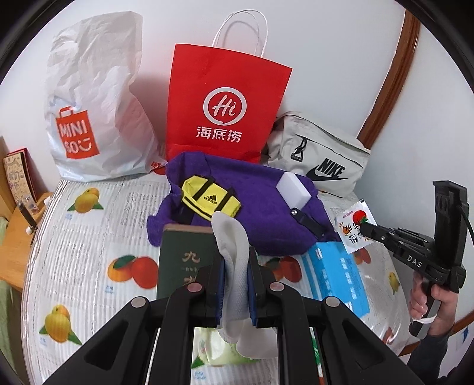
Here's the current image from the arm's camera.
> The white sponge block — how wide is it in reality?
Close to 5.6 cm.
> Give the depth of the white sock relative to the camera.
Close to 11.5 cm.
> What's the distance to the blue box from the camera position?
It's about 24.5 cm away.
